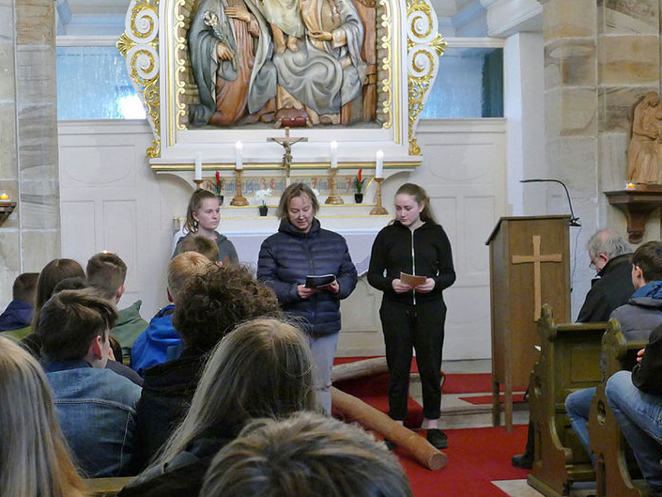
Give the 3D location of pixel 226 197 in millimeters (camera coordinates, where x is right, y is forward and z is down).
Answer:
(-955, 9028, -464)

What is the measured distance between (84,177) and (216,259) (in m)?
4.62

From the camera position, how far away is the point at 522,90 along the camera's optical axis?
9.42m

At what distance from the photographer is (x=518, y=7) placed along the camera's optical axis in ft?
30.2

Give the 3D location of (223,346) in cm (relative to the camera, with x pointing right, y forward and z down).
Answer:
(-22, 205, 20)

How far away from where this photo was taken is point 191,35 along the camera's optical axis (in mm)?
8981

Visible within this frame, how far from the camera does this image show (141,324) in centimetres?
476

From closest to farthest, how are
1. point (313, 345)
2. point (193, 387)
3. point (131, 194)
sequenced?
point (193, 387) < point (313, 345) < point (131, 194)

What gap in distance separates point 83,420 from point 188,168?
6.30 metres

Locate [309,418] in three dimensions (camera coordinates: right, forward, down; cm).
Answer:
(-3, 121, 21)

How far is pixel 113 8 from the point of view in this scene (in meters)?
11.0

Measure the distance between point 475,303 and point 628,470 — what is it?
4.92m

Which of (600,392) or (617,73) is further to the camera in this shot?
(617,73)

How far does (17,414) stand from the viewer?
1.63 meters

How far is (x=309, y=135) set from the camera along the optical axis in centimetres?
922

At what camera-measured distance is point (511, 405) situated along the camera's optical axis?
651 centimetres

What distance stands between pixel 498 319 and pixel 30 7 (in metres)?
4.31

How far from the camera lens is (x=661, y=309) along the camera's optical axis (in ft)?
15.8

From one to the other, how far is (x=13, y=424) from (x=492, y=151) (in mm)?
8321

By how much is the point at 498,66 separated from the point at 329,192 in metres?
2.21

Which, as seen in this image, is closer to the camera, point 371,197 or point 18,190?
point 18,190

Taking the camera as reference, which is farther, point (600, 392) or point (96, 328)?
point (600, 392)

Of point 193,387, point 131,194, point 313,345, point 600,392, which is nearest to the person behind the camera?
point 193,387
